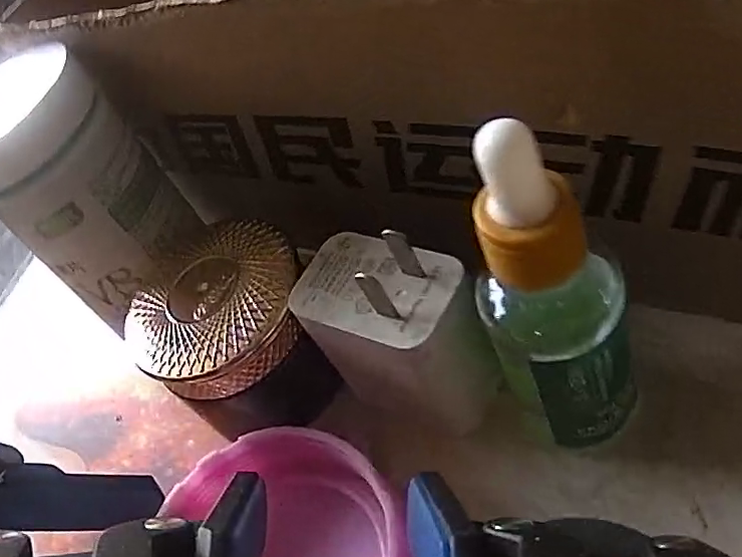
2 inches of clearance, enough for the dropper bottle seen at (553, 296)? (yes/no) yes
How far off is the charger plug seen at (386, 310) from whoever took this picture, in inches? 7.2
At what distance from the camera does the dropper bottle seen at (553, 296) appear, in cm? 15.1
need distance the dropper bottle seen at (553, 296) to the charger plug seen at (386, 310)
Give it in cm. 4.6
